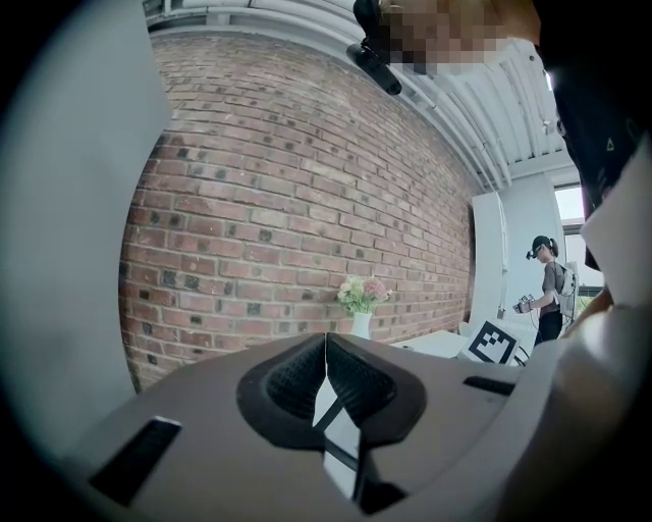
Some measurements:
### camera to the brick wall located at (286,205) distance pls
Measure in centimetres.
I'd say 51.2 cm.

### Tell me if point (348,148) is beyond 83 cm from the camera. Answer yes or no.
no

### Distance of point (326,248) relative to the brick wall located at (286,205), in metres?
About 0.210 m.

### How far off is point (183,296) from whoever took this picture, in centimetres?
Maybe 37.3 cm.

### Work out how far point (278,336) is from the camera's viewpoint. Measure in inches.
Roughly 19.2 in from the viewpoint.

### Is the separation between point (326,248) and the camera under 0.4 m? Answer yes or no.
no

